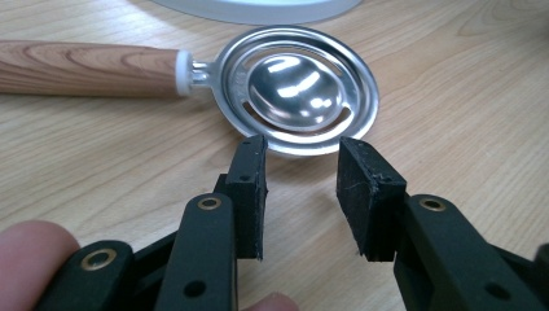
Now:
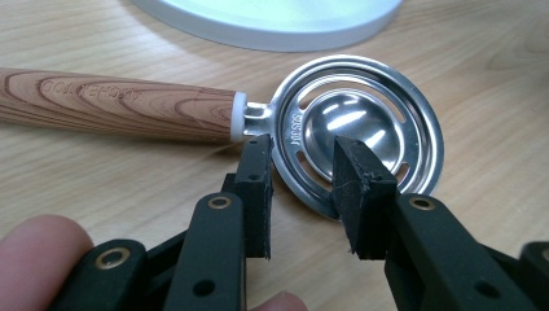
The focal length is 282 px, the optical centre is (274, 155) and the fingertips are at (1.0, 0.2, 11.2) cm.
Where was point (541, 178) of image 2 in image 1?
[508, 126]
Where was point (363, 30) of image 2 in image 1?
[342, 3]
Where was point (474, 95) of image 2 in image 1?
[447, 58]
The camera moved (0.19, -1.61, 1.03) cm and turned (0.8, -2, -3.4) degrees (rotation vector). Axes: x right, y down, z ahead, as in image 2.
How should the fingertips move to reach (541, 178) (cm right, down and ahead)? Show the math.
Same point in image 1: (508, 126)
Lens distortion: small
With the camera's turn undone = (508, 126) rotated by (-0.8, 2, 3.4) degrees = (526, 144)
Parallax in y = 144 - 178 = -34 px
Pixels from centre = 144 - 155 = -11 px
Depth = (focal length × move down - pixels from centre × move ahead) / parallax = (282 × (-1.61) - (-11) × 1.03) / (-34) = (-454.02 - (-11.33)) / (-34) = -442.69 / (-34) = 13.0 cm
Right of the camera = (x - centre x) × depth / focal length = (541 - 274) × 13.0 / 282 = 12.3 cm
Down from the camera = (y - centre y) × depth / focal length = (178 - 155) × 13.0 / 282 = 1.1 cm
Offset = (right, down, depth) - fingertips = (12.3, 1.1, 13.0) - (1.0, 0.2, 11.2) = (11.3, 0.9, 1.8) cm
Between the fingers? no
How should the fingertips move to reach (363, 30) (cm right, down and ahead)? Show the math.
Same point in image 1: (342, 3)
Lens distortion: small
With the camera's turn undone = (342, 3) rotated by (-0.8, 2, 3.4) degrees = (361, 11)
Parallax in y = 11 - 30 = -19 px
Pixels from centre = 11 - 155 = -144 px
Depth = (focal length × move down - pixels from centre × move ahead) / parallax = (282 × (-1.61) - (-144) × 1.03) / (-19) = (-454.02 - (-148.32)) / (-19) = -305.7 / (-19) = 16.1 cm
Right of the camera = (x - centre x) × depth / focal length = (363 - 274) × 16.1 / 282 = 5.1 cm
Down from the camera = (y - centre y) × depth / focal length = (30 - 155) × 16.1 / 282 = -7.1 cm
Offset = (right, down, depth) - fingertips = (5.1, -7.1, 16.1) - (1.0, 0.2, 11.2) = (4.1, -7.3, 4.9) cm
Between the fingers? no
